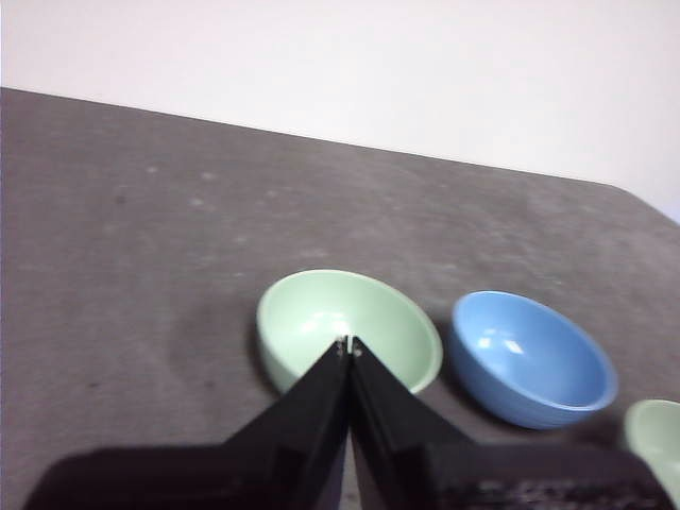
* **depth of pixel (369, 154):** 86 centimeters.
* **farther item, pixel (363, 185) vs the blue bowl near (533, 356):** Pixel (363, 185).
* **pixel (543, 98) depth estimate:** 93 centimeters.
* **more distant: pixel (407, 168) or pixel (657, 133):** Pixel (657, 133).
* **far object pixel (156, 324) vs pixel (316, 218):** Pixel (316, 218).
